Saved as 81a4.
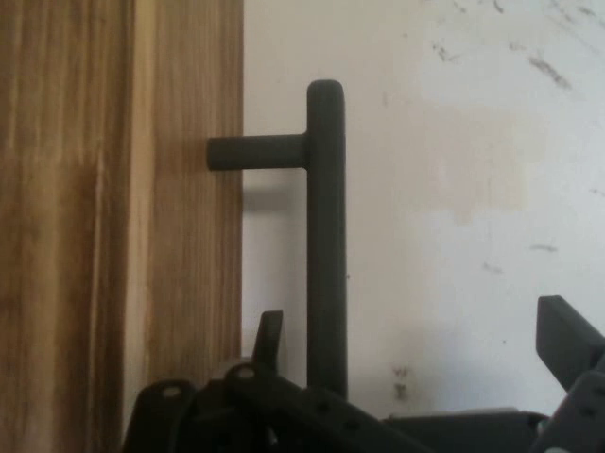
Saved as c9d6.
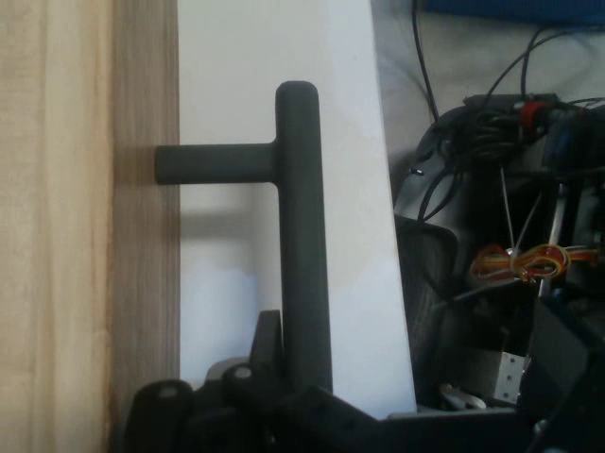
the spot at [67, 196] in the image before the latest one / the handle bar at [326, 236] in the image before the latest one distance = 9.2 cm
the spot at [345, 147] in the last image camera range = 26.5 cm
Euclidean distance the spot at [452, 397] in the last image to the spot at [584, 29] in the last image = 61.8 cm
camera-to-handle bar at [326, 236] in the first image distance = 21.2 cm
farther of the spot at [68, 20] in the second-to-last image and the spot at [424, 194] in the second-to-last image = the spot at [424, 194] in the second-to-last image
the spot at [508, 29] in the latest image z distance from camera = 84.7 cm
